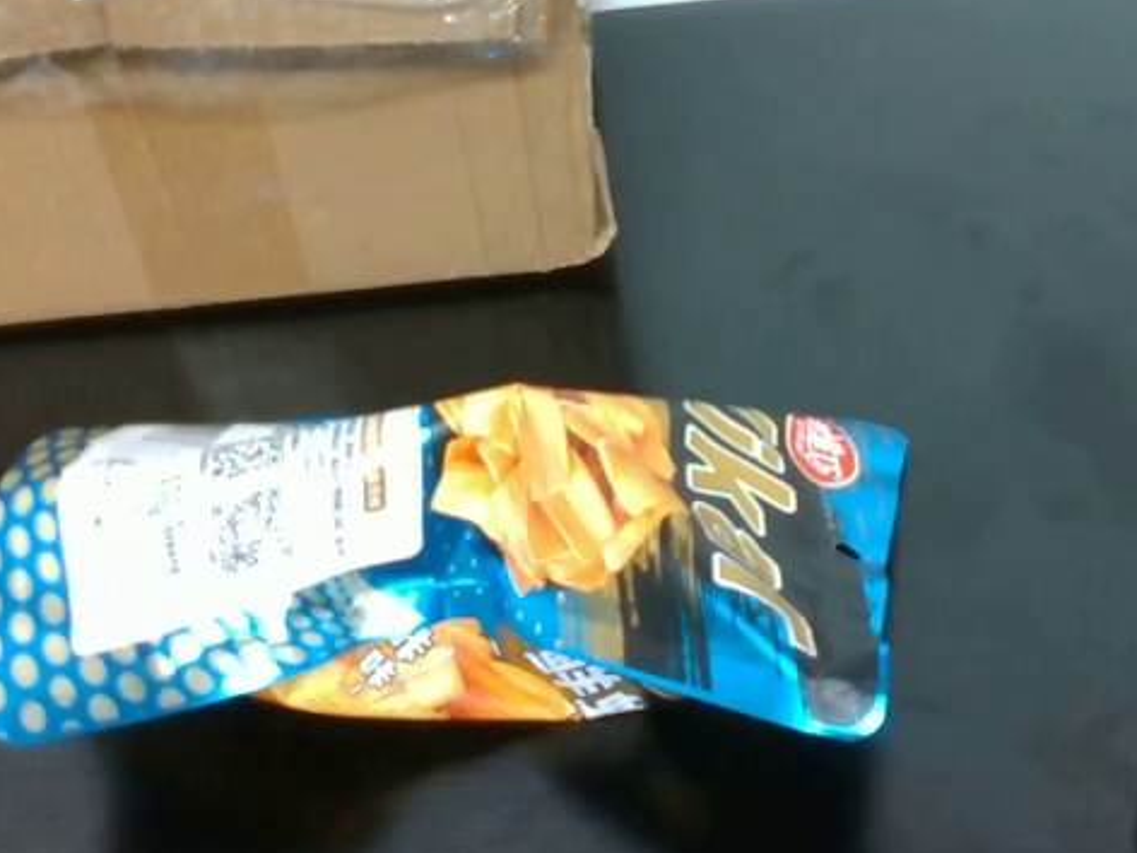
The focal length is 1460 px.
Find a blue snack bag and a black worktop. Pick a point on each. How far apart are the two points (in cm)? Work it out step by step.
Blue snack bag: pixel (451, 569), depth ≈ 35.9 cm
Black worktop: pixel (1044, 232), depth ≈ 49.8 cm
Offset in the image plane ≈ 20.3 cm
Depth offset = 49.8 - 35.9 = 13.9 cm
Total distance = sqrt(offset in the image plane^2 + depth offset^2) = sqrt(20.3^2 + 13.9^2) = 24.6 cm
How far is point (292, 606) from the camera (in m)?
0.343
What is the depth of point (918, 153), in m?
0.534
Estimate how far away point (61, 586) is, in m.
0.349
